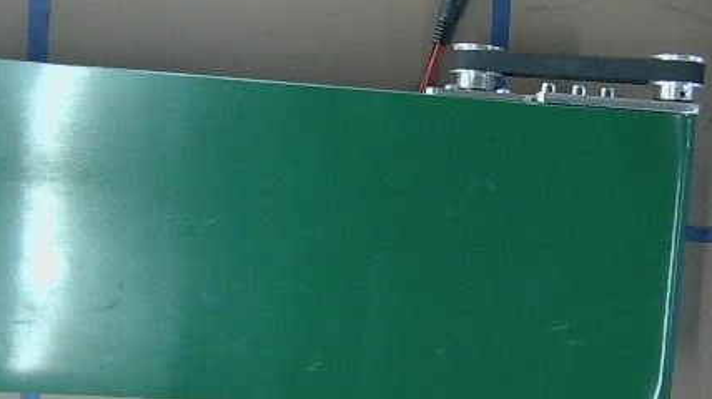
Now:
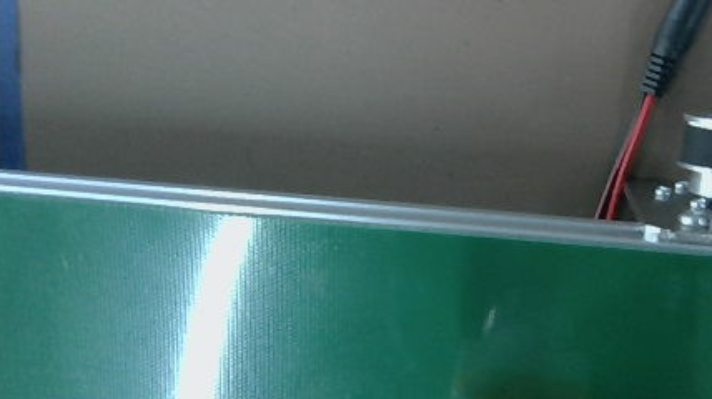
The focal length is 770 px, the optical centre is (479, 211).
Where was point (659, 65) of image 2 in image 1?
[441, 26]
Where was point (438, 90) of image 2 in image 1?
[316, 41]
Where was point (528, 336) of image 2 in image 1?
[367, 146]
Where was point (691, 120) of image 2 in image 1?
[455, 46]
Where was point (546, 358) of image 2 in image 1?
[377, 157]
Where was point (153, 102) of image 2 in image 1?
[136, 47]
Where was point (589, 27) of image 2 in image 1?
[403, 6]
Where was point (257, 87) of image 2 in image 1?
[204, 38]
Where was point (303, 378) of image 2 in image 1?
[243, 174]
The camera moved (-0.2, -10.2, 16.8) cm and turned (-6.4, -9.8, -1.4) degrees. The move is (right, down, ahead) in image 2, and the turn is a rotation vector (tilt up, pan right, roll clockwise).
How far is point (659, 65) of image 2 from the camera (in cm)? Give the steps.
Same point in image 1: (441, 26)
Lens distortion: small
Without the rotation = (441, 26) rotated by (6.4, 9.8, 1.4) degrees = (580, -69)
Shift in y = -69 - 65 = -134 px
Pixels from centre = -69 - 211 = -280 px
Depth = (focal length × move down - pixels from centre × move ahead) / shift = (770 × (-10.2) - (-280) × 16.8) / (-134) = (-7854 - (-4704)) / (-134) = -3150 / (-134) = 23.5 cm
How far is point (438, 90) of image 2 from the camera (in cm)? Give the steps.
Same point in image 1: (316, 41)
Lens distortion: small
Without the rotation = (316, 41) rotated by (6.4, 9.8, 1.4) degrees = (452, -50)
Shift in y = -50 - 90 = -140 px
Pixels from centre = -50 - 211 = -261 px
Depth = (focal length × move down - pixels from centre × move ahead) / shift = (770 × (-10.2) - (-261) × 16.8) / (-140) = (-7854 - (-4384.8)) / (-140) = -3469.2 / (-140) = 24.8 cm
